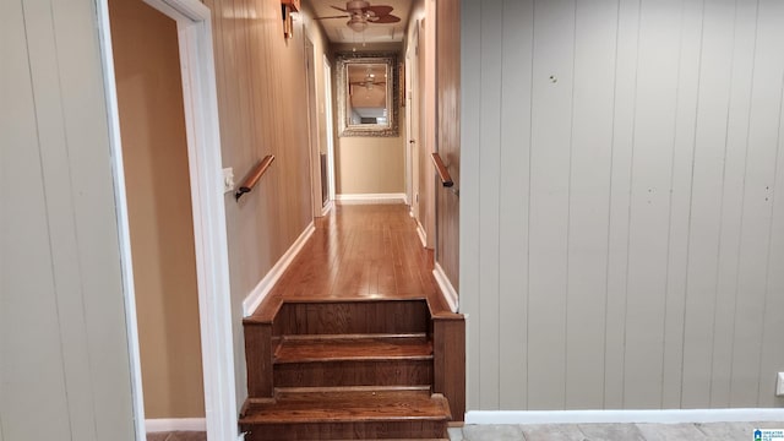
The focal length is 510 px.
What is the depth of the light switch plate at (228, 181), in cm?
232.8
